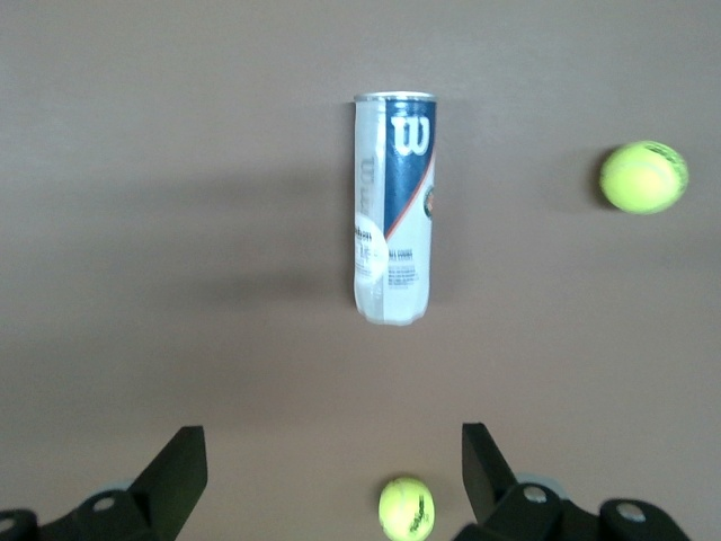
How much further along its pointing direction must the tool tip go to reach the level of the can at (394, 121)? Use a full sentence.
The remaining forward travel before the fingers are even with the can at (394, 121) is 21.3 centimeters.
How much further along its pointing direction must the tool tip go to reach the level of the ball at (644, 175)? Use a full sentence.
The remaining forward travel before the fingers are even with the ball at (644, 175) is 23.6 centimeters.
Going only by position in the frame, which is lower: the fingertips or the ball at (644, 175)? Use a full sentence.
In the frame, the fingertips appear lower than the ball at (644, 175).
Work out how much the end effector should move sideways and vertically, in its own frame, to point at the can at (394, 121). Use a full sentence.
To center the can at (394, 121) on the tool axis, the gripper moves 3.9 centimeters right and 16.0 centimeters up.
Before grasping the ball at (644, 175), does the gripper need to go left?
No.
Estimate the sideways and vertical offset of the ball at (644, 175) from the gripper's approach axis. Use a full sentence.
In the tool frame, pointing the fingers straight at the ball at (644, 175) calls for a shift of 26.5 centimeters right and 12.0 centimeters up.
